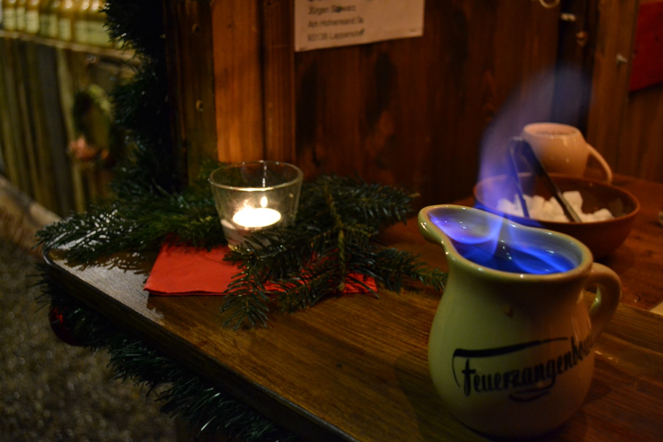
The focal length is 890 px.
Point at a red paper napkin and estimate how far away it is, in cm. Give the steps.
Location: (205, 271)
Edge pixels: (153, 269), (374, 283)
Span in the image = √((374 - 153)² + (283 - 269)²) = 221 px
Actual span ≈ 17.0 cm
Depth = focal length · actual span / span in the image = 890 · 17.0 / 221 = 68.5 cm
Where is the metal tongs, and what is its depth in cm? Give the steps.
Location: (540, 172)
Edge pixels: (509, 142), (574, 222)
Span in the image = √((574 - 509)² + (222 - 142)²) = 103 px
Actual span ≈ 9.2 cm
Depth = focal length · actual span / span in the image = 890 · 9.2 / 103 = 79.5 cm
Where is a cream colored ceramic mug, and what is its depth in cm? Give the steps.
Location: (563, 149)
Edge pixels: (522, 128), (612, 174)
Span in the image = √((612 - 522)² + (174 - 128)²) = 101 px
Actual span ≈ 9.9 cm
Depth = focal length · actual span / span in the image = 890 · 9.9 / 101 = 87.2 cm
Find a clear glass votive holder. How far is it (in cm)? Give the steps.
Location: (255, 197)
Edge pixels: (219, 213), (303, 176)
Span in the image = √((303 - 219)² + (213 - 176)²) = 92 px
Actual span ≈ 7.3 cm
Depth = focal length · actual span / span in the image = 890 · 7.3 / 92 = 70.6 cm
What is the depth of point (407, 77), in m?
0.897
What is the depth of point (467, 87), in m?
0.980
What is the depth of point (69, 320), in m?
0.701
